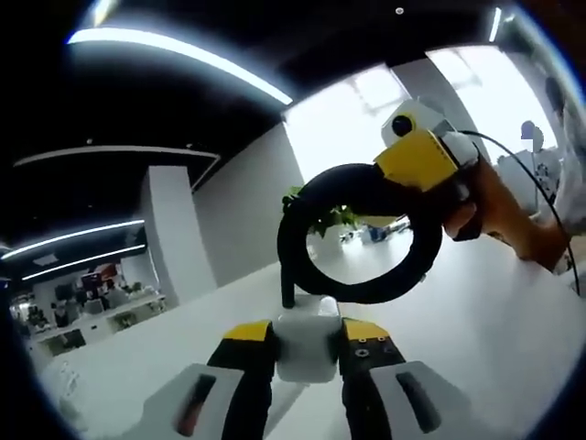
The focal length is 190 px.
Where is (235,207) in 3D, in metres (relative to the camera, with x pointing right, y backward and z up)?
(-1.105, -3.095, 0.374)

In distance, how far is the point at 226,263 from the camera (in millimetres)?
3394

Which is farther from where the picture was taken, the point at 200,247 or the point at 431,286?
the point at 200,247

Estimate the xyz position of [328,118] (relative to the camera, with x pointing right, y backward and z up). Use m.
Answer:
(0.341, -2.194, 1.437)

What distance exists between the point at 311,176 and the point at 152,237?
2518 mm

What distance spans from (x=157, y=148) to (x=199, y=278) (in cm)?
200.7

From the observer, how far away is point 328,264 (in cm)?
72.6

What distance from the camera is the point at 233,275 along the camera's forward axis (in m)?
3.364

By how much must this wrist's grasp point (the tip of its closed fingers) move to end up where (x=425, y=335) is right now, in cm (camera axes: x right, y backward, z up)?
(13.6, -3.0, -6.2)

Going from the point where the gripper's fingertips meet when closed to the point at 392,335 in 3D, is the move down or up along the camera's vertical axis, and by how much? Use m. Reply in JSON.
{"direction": "down", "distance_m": 0.072}

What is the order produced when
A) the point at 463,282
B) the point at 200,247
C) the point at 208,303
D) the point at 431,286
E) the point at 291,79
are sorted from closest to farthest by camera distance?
1. the point at 463,282
2. the point at 431,286
3. the point at 208,303
4. the point at 291,79
5. the point at 200,247

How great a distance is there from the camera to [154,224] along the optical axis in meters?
2.189

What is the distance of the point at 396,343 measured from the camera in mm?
166

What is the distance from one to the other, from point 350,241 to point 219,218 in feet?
9.398

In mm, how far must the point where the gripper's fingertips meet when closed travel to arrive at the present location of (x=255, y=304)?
418

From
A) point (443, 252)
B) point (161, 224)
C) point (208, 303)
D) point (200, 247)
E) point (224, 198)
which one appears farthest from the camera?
point (224, 198)

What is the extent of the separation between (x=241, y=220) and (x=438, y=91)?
11.336ft

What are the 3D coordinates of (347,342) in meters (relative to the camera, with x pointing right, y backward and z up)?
(0.022, -0.081, -0.054)

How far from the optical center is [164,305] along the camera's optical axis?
2.135m

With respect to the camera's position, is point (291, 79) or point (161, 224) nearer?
point (291, 79)

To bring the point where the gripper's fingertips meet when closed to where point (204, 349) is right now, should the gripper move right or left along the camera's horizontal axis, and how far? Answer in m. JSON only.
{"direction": "left", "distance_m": 0.178}

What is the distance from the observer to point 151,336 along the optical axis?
1.215 ft

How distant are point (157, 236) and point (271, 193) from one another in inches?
70.37

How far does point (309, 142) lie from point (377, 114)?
0.975m

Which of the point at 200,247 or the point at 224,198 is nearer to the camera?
the point at 200,247

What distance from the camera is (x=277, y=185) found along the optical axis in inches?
104.95

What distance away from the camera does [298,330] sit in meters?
0.090
